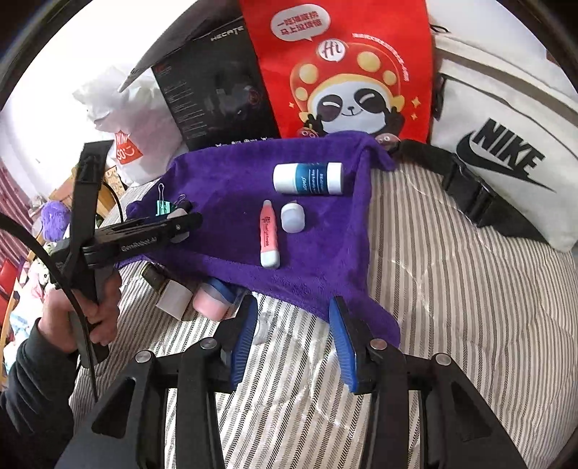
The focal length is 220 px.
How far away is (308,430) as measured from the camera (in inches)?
4.51

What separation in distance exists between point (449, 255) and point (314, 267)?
131 mm

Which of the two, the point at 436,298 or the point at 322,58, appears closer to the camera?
the point at 436,298

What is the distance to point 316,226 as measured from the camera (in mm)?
219

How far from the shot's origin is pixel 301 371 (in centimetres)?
14.5

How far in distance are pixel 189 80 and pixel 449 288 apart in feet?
1.482

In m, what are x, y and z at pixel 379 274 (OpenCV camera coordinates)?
(0.073, 0.025, 0.179)

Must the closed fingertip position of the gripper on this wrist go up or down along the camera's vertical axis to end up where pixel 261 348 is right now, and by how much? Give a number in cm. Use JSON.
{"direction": "down", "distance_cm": 4.5}

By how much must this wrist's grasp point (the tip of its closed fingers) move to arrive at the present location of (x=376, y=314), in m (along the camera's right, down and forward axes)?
(0.053, 0.008, 0.004)

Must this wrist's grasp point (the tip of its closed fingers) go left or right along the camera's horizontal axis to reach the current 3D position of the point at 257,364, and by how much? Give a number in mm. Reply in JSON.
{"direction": "left", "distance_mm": 30}

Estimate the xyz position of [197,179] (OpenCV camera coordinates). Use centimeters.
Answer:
(-16.6, -11.4, 34.4)

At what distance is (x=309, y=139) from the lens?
10.70 inches

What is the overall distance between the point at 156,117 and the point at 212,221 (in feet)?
0.908

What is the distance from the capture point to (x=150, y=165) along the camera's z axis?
1.221ft

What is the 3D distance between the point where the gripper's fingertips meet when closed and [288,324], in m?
0.048

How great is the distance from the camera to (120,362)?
0.169 m

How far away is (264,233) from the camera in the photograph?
0.701 feet

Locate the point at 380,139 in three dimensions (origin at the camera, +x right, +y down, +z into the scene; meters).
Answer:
(0.121, -0.148, 0.267)

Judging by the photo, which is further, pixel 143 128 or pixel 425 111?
pixel 143 128

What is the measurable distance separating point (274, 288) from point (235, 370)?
10.0cm

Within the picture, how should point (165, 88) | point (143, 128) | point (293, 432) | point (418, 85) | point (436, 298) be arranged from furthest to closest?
point (143, 128)
point (165, 88)
point (418, 85)
point (436, 298)
point (293, 432)

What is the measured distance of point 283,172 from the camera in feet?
0.767

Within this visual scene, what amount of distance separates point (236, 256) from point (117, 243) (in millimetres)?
118

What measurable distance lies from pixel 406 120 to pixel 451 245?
17.9 centimetres

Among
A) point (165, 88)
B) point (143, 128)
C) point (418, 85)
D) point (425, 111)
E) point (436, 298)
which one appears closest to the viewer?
point (436, 298)

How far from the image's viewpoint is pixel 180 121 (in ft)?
1.111
